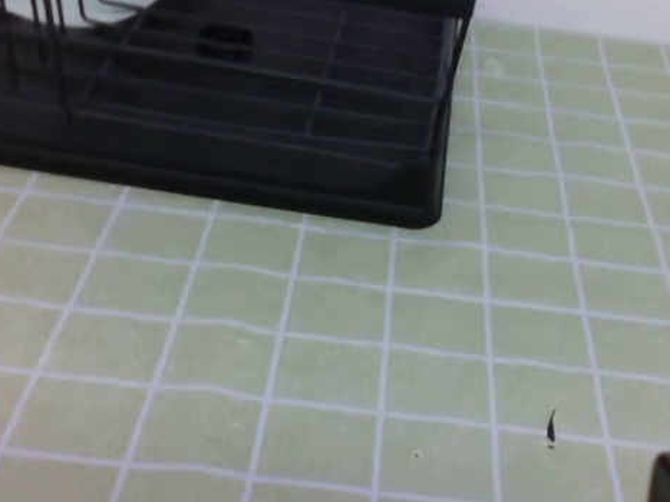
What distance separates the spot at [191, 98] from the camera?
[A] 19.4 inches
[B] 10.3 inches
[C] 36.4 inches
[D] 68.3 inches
[A] 19.4 inches
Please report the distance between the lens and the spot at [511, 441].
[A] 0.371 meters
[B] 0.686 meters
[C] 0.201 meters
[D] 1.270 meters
[A] 0.371 meters
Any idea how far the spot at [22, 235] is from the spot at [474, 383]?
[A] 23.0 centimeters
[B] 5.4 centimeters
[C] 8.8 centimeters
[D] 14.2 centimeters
[A] 23.0 centimeters
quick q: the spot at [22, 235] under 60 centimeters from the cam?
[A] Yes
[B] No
[A] Yes
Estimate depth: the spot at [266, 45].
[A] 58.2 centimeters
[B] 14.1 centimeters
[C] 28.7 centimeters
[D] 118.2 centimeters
[A] 58.2 centimeters
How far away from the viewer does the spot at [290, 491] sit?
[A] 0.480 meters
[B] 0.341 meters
[B] 0.341 meters
